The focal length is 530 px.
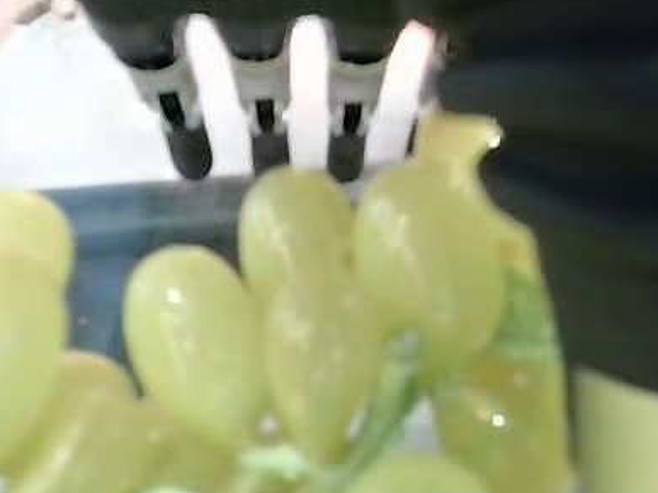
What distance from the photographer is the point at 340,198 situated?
0.382ft

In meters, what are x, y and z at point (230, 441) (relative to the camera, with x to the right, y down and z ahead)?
(-0.018, 0.036, 0.095)

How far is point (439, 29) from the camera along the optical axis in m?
0.06

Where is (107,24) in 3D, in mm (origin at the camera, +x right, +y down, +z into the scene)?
(-34, -34, 86)

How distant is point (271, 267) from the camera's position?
10.4 cm

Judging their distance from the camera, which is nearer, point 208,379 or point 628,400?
point 628,400

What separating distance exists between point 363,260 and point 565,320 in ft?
0.14

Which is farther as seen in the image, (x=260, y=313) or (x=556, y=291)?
(x=260, y=313)

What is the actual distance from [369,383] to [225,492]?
3.4 centimetres

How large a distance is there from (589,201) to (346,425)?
2.31 inches

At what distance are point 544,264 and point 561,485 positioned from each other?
0.194 feet

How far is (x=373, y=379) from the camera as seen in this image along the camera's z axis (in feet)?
0.32

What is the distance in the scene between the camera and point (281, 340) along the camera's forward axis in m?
0.09

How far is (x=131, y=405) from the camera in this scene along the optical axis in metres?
0.10

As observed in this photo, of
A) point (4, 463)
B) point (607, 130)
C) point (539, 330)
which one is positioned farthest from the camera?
point (539, 330)

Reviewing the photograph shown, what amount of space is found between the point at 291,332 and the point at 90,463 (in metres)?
0.04

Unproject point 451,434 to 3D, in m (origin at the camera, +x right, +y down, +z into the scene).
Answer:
(0.025, 0.038, 0.106)

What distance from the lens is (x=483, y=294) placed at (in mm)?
102

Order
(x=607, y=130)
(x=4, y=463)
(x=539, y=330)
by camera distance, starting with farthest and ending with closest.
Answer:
(x=539, y=330) → (x=4, y=463) → (x=607, y=130)

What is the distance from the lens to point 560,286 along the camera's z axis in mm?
61

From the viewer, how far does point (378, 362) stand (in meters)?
0.10

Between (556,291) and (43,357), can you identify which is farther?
(43,357)

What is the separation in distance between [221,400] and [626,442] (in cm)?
6.3
